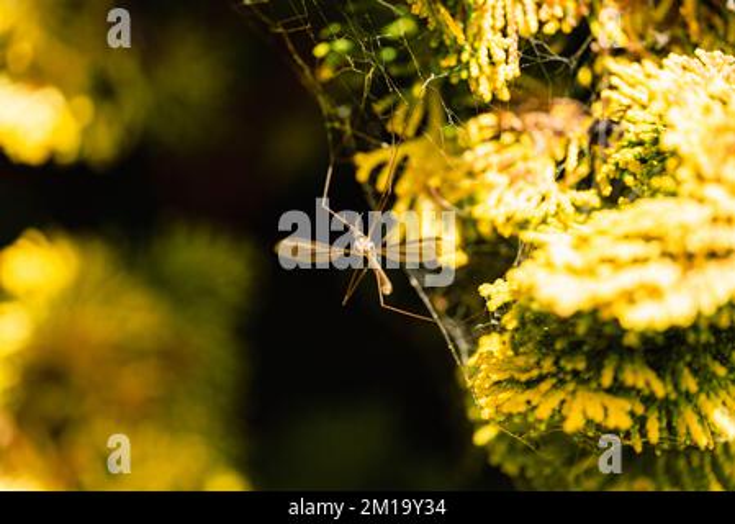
1. what is distance of the crane fly at pixel (362, 251) to the camera
1) 37 millimetres
2) 240 millimetres
3) 68 millimetres
4) 128 millimetres
2) 240 millimetres
2. Find the true width of the crane fly at pixel (362, 251).
1) 54 millimetres
2) 36 millimetres
2) 36 millimetres
